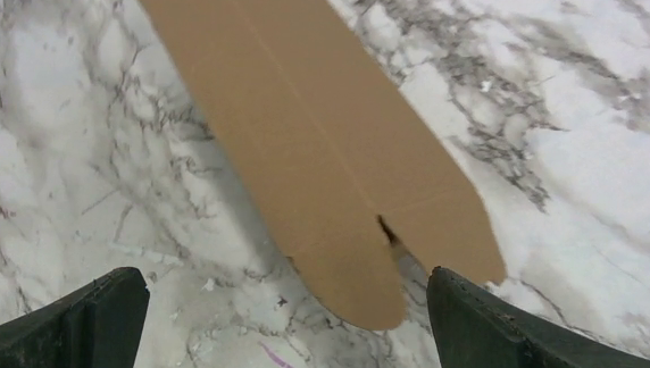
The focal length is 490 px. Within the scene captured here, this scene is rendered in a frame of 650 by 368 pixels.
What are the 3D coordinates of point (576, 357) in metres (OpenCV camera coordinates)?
(0.040, 0.028, 0.079)

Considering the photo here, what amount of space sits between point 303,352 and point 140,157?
0.170 m

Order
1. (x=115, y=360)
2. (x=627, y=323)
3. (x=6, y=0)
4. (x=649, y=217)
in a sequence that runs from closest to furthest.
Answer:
(x=115, y=360)
(x=627, y=323)
(x=649, y=217)
(x=6, y=0)

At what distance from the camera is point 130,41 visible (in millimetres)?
365

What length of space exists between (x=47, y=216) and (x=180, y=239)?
95mm

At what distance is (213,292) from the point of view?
297 millimetres

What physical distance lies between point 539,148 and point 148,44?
281mm

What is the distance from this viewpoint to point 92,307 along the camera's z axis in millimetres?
108

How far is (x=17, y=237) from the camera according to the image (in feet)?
1.034

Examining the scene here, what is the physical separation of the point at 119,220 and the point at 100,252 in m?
0.024

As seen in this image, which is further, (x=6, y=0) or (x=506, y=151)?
(x=6, y=0)

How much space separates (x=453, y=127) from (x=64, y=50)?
0.289 metres

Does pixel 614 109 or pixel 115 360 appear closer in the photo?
pixel 115 360

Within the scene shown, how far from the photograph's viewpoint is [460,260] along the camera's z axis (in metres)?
0.222

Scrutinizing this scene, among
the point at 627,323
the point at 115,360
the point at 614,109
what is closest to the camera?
the point at 115,360

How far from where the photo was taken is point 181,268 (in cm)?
30.3

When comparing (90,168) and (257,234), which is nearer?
(257,234)

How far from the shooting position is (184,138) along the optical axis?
33.5cm

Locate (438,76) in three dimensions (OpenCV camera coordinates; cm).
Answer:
(7.6, -7.2, 34.2)

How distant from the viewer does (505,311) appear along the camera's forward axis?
0.103 meters

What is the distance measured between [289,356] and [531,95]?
0.748 ft

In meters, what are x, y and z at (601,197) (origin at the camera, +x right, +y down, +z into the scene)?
(0.168, 0.008, 0.307)

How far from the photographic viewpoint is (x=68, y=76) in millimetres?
357
